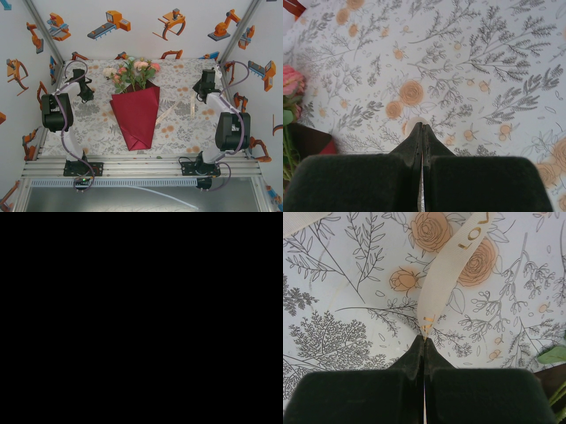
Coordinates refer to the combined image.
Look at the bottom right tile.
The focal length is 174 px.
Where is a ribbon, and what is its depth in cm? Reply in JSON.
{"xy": [449, 269], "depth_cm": 12.8}
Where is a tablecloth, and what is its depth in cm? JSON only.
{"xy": [335, 300], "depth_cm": 12.6}
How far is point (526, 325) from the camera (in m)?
0.180
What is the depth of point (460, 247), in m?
0.123
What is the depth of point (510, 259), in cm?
14.1
